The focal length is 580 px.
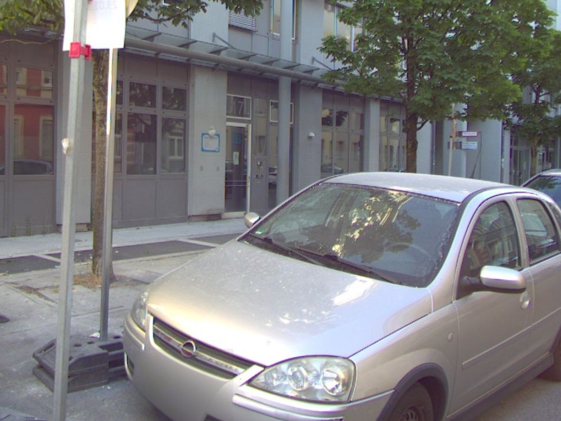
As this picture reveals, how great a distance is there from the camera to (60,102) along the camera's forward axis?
10.00m

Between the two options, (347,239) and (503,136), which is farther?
(503,136)

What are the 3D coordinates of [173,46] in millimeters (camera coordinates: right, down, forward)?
(-1986, -2970, 10557)

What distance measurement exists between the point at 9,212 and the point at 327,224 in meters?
7.55

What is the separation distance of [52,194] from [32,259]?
9.94 feet

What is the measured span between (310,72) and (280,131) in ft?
5.08

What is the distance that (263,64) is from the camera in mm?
12742

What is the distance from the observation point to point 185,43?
10974mm

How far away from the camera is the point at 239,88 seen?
14.1m

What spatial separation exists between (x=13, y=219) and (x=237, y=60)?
5540 millimetres

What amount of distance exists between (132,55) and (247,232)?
847cm

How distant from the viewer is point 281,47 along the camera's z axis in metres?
14.2

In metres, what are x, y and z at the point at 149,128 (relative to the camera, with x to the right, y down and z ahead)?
(-3.20, -1.92, 13.80)

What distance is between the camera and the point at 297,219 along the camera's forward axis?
393 cm

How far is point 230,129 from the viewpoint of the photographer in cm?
1675

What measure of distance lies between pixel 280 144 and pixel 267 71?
1.80 meters

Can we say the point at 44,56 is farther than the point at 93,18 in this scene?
Yes

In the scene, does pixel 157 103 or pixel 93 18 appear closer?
pixel 93 18

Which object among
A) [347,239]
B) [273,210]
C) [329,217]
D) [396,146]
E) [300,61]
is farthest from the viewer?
[396,146]

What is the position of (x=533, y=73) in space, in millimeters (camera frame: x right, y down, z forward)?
(7341, -3935, 18489)

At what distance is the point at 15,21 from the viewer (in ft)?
16.7

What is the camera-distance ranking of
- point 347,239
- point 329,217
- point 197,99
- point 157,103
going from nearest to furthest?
point 329,217 < point 347,239 < point 157,103 < point 197,99

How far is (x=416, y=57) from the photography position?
420 inches
